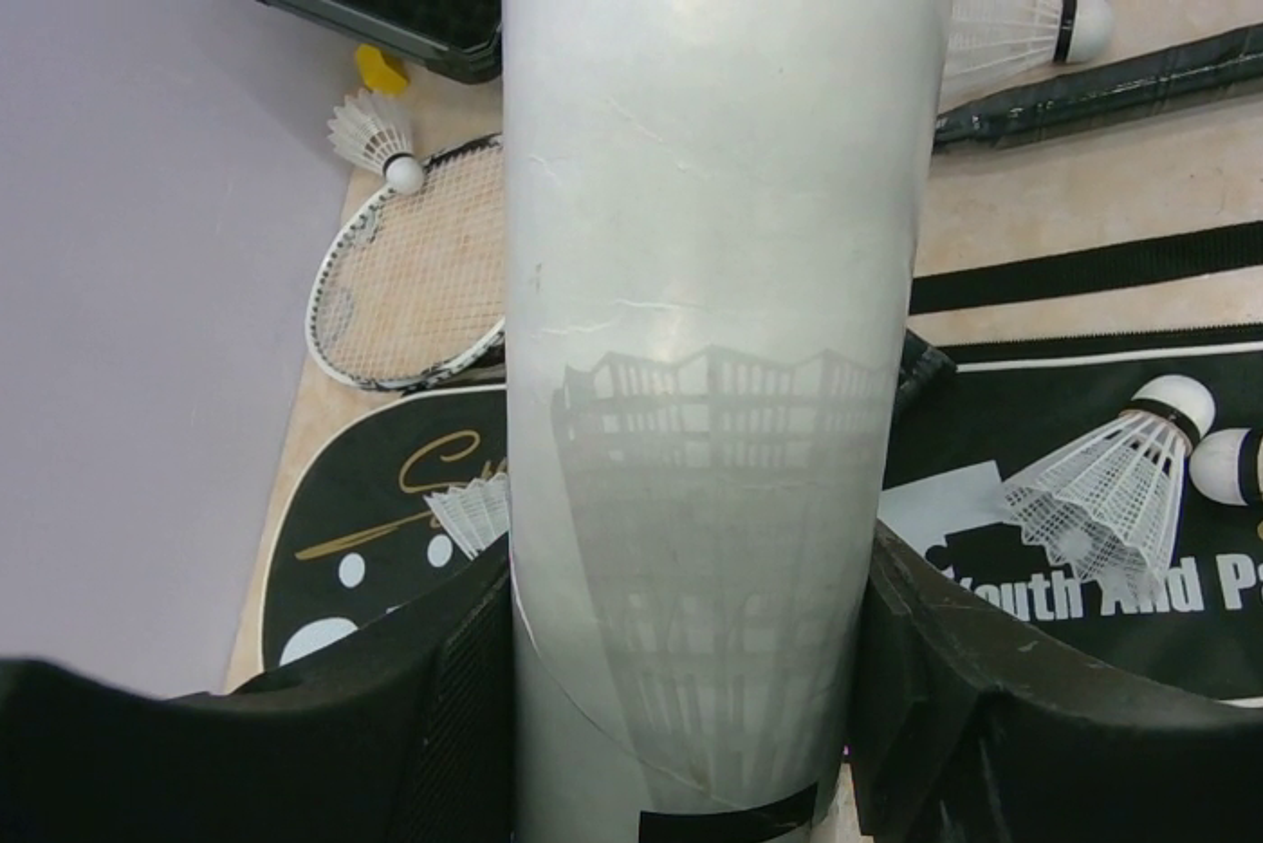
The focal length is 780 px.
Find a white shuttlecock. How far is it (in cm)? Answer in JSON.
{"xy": [1092, 500], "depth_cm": 25.5}
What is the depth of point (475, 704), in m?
0.09
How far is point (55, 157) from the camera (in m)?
0.48
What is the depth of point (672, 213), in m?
0.08
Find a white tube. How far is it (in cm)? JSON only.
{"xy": [720, 121], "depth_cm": 7.8}
